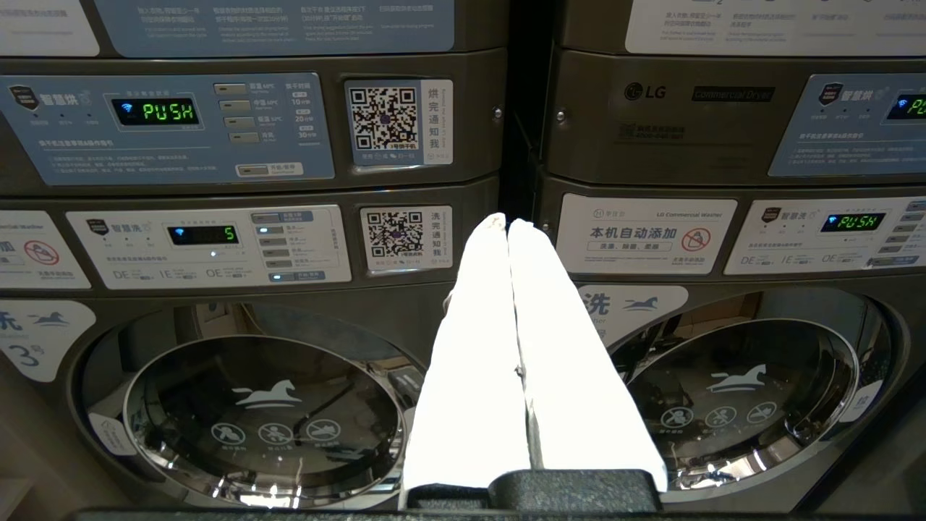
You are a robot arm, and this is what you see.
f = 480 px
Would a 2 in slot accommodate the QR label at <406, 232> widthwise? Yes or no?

No

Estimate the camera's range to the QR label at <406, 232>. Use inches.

The depth of the QR label at <406, 232> is 21.5 in.

